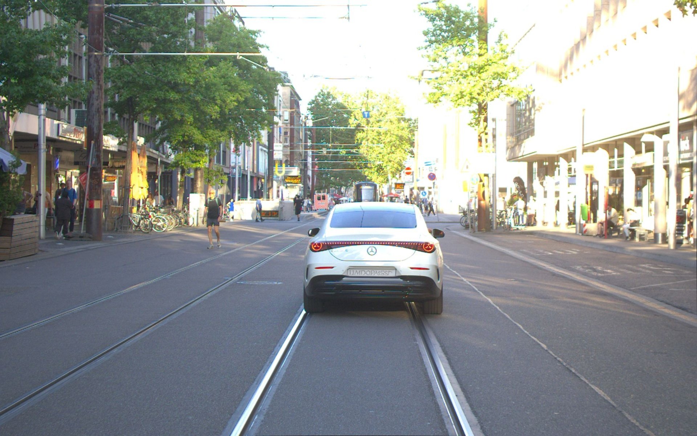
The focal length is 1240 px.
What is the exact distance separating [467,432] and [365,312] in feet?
26.9

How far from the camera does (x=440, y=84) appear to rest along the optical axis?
198 ft

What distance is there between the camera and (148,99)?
48.6m

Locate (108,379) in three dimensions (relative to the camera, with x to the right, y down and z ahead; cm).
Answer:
(-199, 138, 1043)

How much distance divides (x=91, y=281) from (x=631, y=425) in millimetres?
15094

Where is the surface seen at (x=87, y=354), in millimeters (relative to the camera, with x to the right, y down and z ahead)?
(-2521, 1357, 12117)

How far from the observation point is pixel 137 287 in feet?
68.5

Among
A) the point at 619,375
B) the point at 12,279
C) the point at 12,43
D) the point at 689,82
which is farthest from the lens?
the point at 689,82

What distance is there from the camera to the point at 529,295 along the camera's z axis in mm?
20532

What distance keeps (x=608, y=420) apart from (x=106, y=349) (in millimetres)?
5672

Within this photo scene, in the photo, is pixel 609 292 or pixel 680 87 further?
pixel 680 87

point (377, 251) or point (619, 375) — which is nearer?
point (619, 375)

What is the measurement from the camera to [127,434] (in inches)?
315

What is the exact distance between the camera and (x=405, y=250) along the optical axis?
1510cm

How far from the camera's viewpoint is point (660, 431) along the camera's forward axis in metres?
8.44

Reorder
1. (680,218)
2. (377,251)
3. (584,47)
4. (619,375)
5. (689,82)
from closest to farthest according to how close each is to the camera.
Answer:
(619,375), (377,251), (689,82), (680,218), (584,47)

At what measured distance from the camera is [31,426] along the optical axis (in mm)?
8238

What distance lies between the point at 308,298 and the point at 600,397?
9404 millimetres

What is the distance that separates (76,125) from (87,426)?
35.6 m

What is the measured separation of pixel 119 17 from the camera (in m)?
40.7

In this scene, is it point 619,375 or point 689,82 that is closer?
point 619,375

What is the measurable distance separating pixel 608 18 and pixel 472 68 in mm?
10369

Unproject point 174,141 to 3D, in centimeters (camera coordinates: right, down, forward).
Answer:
(-866, -363, 6268)
